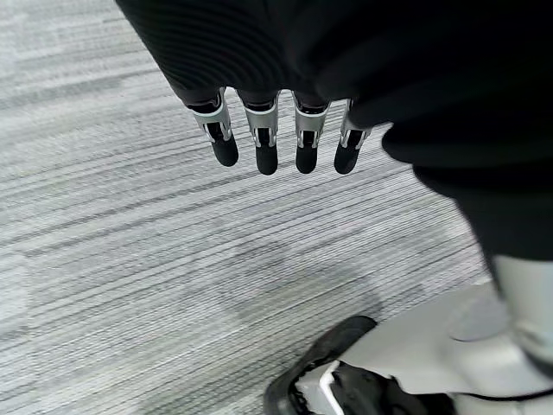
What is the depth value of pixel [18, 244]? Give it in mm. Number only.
396
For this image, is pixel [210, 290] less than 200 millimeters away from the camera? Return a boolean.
False
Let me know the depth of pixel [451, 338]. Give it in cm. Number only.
15.8
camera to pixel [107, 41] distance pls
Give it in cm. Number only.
55.7
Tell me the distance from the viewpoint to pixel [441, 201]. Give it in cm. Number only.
52.1
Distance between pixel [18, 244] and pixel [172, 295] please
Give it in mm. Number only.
237
